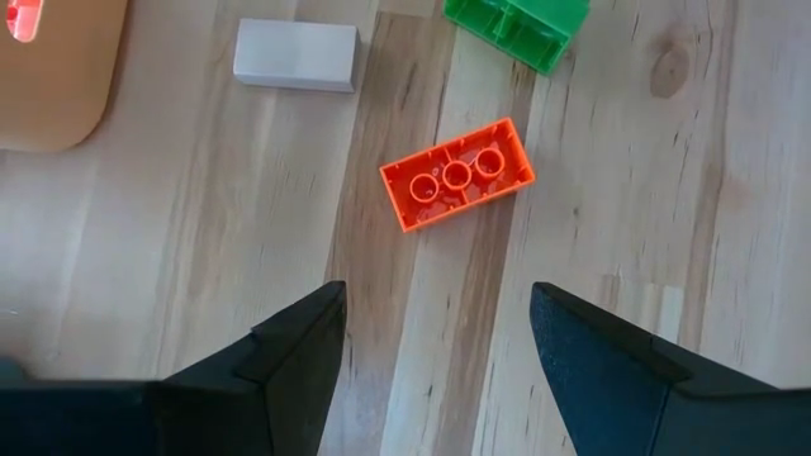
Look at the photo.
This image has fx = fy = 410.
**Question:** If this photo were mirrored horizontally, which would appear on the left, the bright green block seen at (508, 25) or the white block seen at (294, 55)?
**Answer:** The bright green block

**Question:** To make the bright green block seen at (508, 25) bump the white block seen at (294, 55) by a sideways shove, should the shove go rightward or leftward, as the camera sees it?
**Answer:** Leftward

